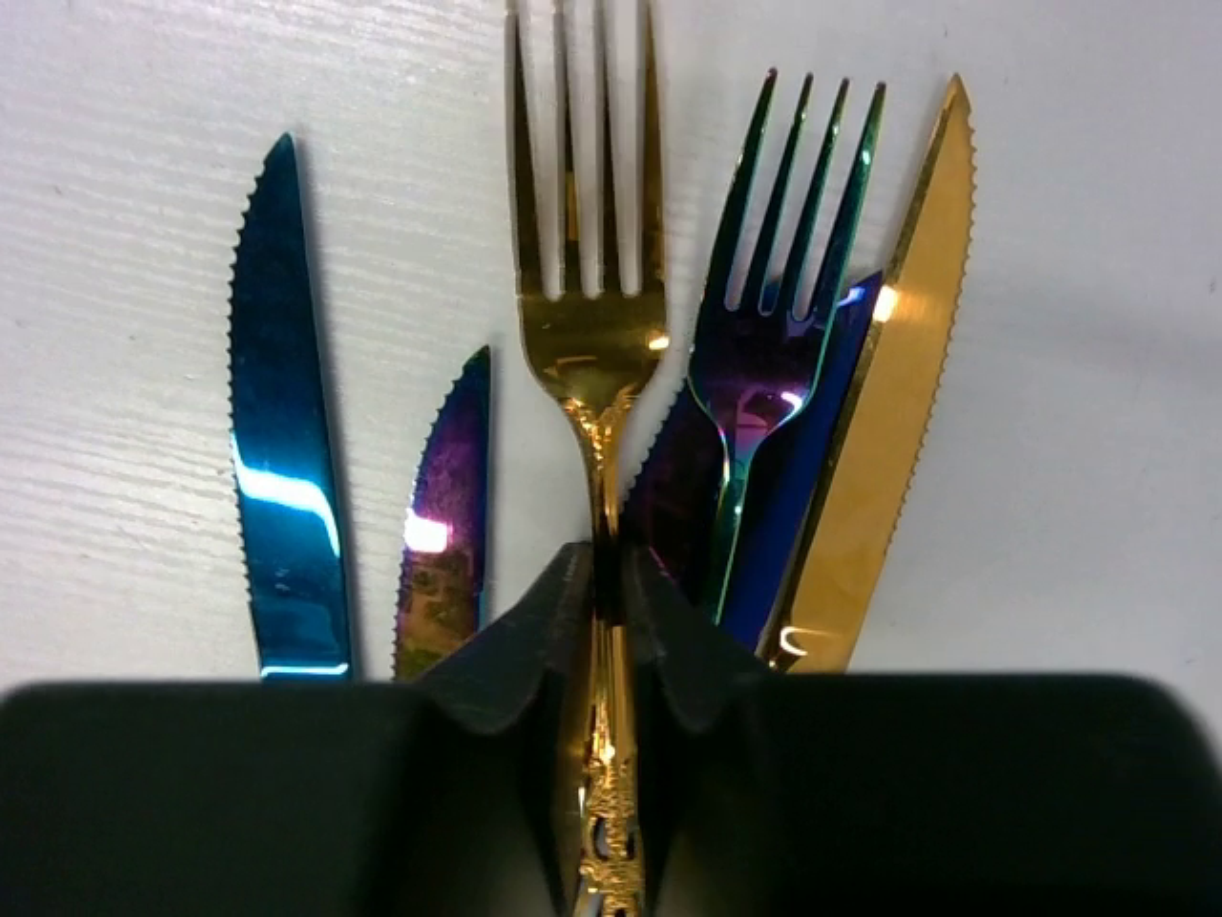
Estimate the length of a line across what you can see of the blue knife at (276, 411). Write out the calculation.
Real size ≈ 1.8 cm
Opposite edges: (234, 417), (327, 405)
Size in pixels = √((327 - 234)² + (417 - 405)²) = 94 px
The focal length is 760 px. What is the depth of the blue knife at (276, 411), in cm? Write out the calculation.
Distance from the camera = focal length × real size / size in pixels = 760 × 1.8 / 94 = 14.6 cm
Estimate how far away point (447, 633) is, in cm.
15.4
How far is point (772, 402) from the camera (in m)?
0.136
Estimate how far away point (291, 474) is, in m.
0.142
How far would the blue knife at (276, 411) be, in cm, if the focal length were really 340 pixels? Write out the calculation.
Distance from the camera = focal length × real size / size in pixels = 340 × 1.8 / 94 = 6.5 cm
